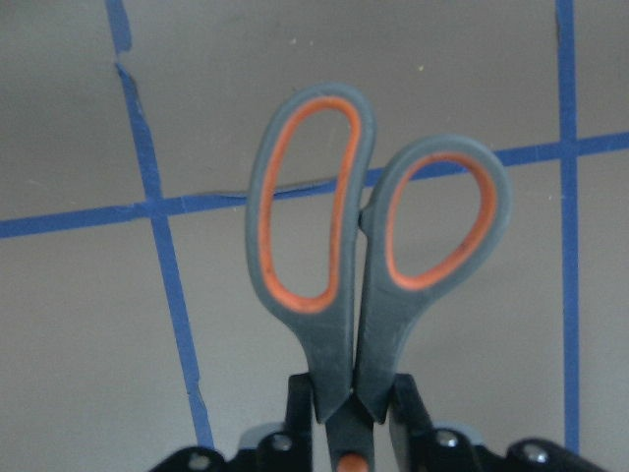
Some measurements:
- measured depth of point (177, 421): 28.5 centimetres.
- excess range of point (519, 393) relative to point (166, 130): 4.1 centimetres.
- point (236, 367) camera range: 28.0 centimetres.
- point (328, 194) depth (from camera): 26.1 centimetres.
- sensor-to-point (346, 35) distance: 24.4 centimetres.
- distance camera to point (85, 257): 26.2 centimetres.
